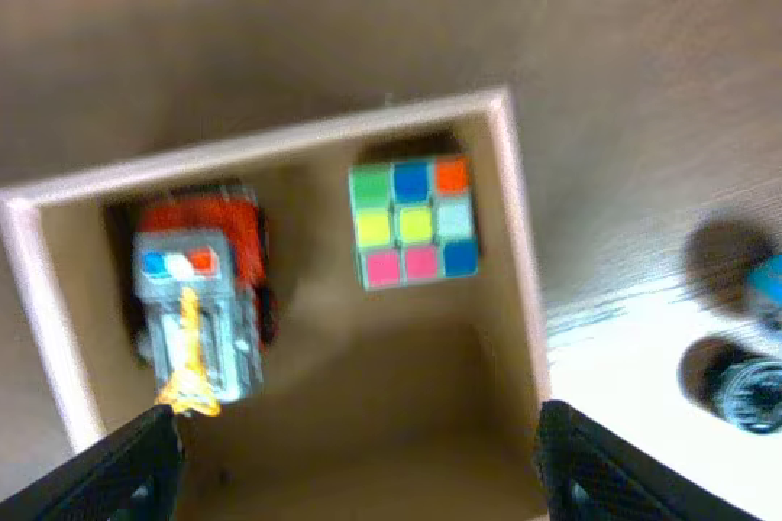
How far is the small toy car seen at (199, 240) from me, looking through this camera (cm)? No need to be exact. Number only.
21

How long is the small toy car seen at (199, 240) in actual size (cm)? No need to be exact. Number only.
10

